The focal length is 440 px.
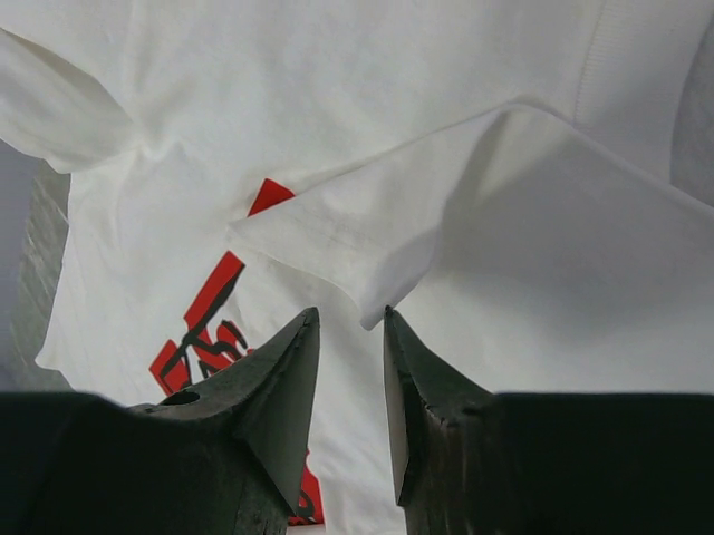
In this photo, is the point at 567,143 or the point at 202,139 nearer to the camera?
the point at 567,143

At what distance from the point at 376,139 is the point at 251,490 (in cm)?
12.3

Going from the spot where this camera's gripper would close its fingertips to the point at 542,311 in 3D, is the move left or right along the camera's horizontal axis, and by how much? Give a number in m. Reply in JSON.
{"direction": "right", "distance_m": 0.064}

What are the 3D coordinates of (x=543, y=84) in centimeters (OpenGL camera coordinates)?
(4.9, 5.0, -12.1)

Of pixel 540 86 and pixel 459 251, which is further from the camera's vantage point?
pixel 459 251

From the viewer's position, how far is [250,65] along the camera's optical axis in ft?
0.58

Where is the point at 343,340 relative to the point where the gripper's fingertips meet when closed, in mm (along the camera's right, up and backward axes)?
(-5, -17, -58)

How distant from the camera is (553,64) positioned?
118 mm

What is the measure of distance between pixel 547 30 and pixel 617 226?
2.25 inches

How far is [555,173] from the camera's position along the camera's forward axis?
12.8 centimetres

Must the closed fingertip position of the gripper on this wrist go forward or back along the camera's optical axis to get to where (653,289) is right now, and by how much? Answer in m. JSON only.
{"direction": "back", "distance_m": 0.025}

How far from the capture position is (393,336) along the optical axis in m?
0.12

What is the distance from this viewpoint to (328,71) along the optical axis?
15.9 cm

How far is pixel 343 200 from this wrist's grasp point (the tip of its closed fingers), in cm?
5.0

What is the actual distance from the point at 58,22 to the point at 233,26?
0.254 feet

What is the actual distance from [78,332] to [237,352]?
253mm

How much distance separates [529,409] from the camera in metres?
0.03

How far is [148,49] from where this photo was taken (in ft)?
0.60

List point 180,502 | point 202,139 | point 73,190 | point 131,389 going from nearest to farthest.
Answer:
point 180,502 → point 202,139 → point 73,190 → point 131,389

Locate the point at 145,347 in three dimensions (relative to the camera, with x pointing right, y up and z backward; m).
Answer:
(-0.175, -0.065, -0.346)

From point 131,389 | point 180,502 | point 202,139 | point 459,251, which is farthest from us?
point 131,389

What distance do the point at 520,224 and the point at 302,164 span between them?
0.09 m

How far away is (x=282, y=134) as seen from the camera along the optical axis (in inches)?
7.10

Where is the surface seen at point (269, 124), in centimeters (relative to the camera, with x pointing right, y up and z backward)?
(-4.0, 5.9, -18.2)

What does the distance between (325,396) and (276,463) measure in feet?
0.51

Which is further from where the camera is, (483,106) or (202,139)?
(202,139)

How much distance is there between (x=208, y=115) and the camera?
0.20 metres
